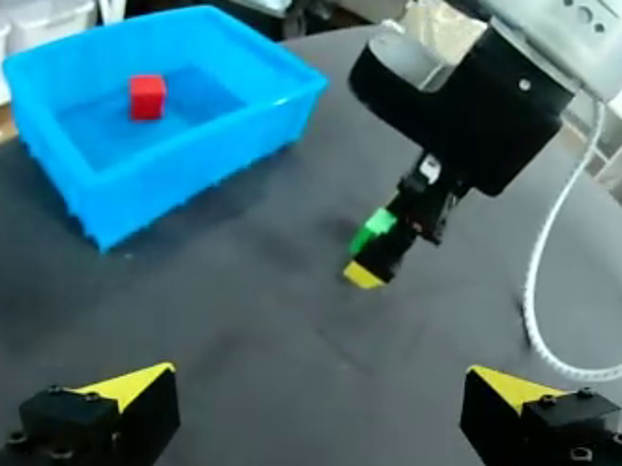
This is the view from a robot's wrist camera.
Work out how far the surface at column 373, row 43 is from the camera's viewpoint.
207 mm.
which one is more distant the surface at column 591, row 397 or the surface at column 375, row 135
The surface at column 375, row 135.
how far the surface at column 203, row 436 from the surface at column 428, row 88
223 mm.
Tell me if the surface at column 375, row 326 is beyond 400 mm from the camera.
No.
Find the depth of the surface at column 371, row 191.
369 mm.
